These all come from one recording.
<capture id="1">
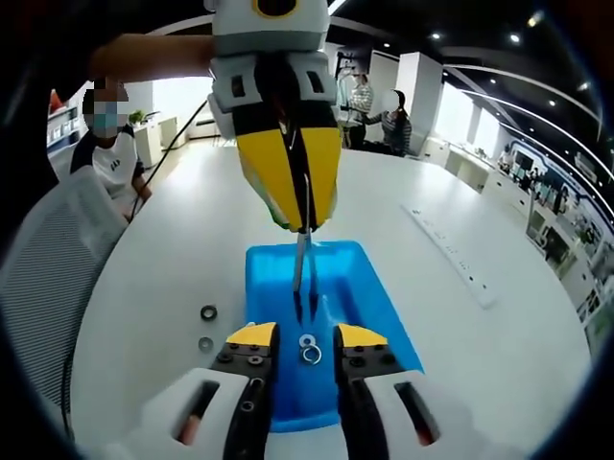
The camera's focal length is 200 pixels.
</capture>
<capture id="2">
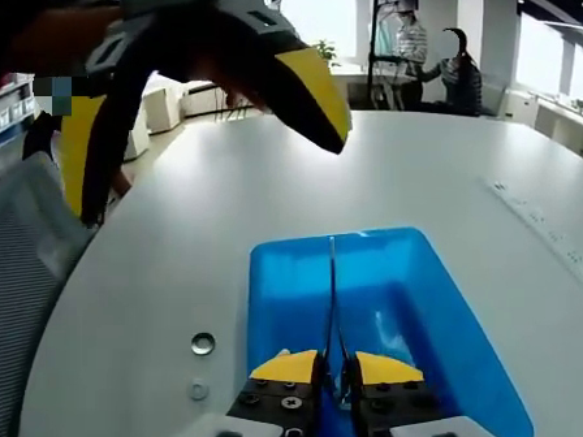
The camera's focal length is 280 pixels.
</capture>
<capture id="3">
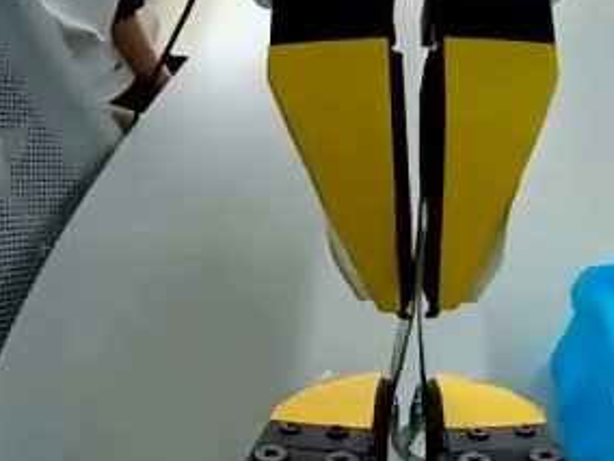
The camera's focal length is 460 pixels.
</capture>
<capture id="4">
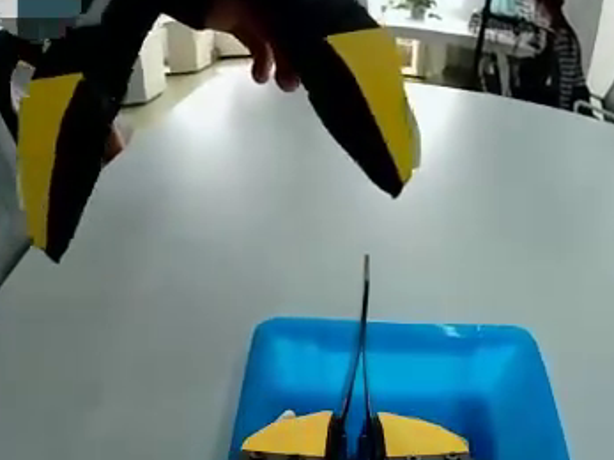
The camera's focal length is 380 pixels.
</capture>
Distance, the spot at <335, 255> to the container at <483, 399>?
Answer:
About 14.3 cm
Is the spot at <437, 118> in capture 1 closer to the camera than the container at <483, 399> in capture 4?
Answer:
No
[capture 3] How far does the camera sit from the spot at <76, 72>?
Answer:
About 28.1 cm
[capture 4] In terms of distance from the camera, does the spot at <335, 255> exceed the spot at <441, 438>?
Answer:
Yes
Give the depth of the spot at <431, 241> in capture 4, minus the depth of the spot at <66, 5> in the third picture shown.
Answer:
-36.7 cm
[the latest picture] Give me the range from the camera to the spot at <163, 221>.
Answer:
About 30.4 cm
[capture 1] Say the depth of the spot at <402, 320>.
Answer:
About 20.2 cm
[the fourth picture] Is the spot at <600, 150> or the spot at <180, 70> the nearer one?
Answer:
The spot at <600, 150>
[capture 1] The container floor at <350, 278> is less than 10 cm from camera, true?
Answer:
No
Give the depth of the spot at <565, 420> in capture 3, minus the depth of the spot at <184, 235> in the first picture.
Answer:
-13.1 cm
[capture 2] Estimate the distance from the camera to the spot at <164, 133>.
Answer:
About 377.2 cm
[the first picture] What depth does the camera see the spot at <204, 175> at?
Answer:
About 45.3 cm
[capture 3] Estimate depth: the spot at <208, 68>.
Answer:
About 37.1 cm
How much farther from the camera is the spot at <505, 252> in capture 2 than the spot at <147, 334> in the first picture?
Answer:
7.5 cm
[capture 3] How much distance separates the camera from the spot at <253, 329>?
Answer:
About 19.6 cm
